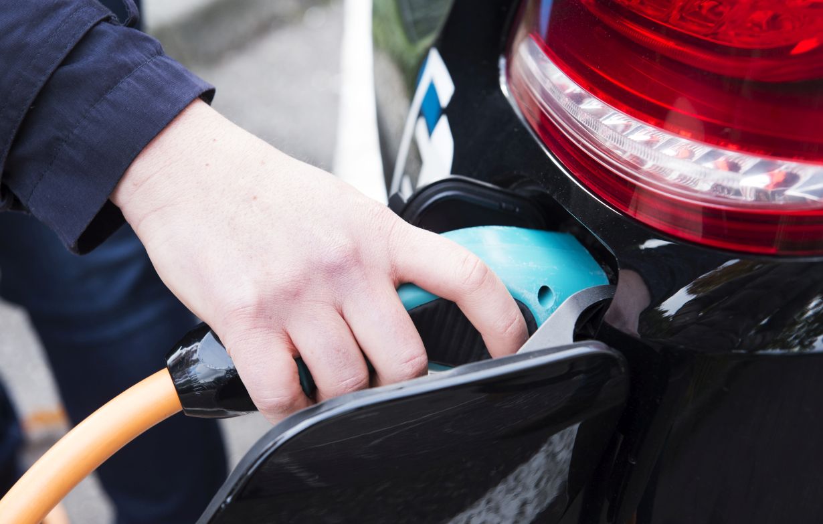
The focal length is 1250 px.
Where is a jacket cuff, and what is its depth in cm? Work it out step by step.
Position in the image: (111, 151)
Edge pixels: (52, 229), (177, 63)
Size in the image = sqrt((177 - 52)**2 + (229 - 63)**2) = 208 px
Actual size ~ 10.7 cm
Depth = focal length * actual size / size in the image = 1250 * 10.7 / 208 = 64.3 cm
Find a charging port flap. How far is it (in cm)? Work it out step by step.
Position in the image: (439, 447)
Edge pixels: (203, 516), (623, 401)
Size in the image = sqrt((623 - 203)**2 + (516 - 401)**2) = 435 px
Actual size ~ 19.9 cm
Depth = focal length * actual size / size in the image = 1250 * 19.9 / 435 = 57.2 cm
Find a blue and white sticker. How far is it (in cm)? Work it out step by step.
Position in the image: (427, 128)
Edge pixels: (409, 194), (439, 53)
Size in the image = sqrt((439 - 409)**2 + (194 - 53)**2) = 144 px
Actual size ~ 8.6 cm
Depth = focal length * actual size / size in the image = 1250 * 8.6 / 144 = 74.7 cm
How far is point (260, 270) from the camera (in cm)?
59.0
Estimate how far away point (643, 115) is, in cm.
57.6
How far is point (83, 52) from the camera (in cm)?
64.4
